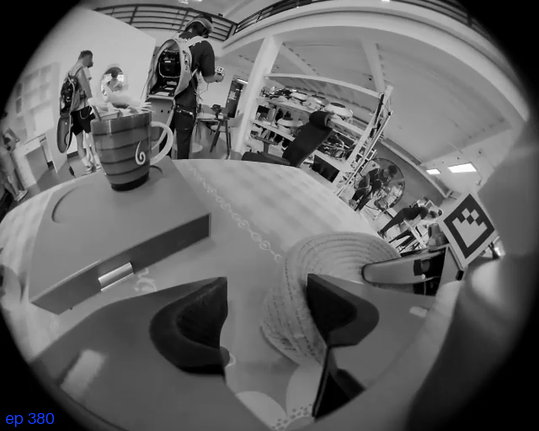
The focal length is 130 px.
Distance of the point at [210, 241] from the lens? Roughly 16.7 centimetres
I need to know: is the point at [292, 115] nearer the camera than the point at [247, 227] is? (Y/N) N
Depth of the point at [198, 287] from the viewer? Roughly 5.6 centimetres
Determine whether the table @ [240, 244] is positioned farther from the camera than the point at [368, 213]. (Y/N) N
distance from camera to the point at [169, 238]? Roughly 11.2 centimetres
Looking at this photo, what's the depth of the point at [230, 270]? Roughly 15.1 centimetres
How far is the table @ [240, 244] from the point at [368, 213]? Roughly 466.5 centimetres
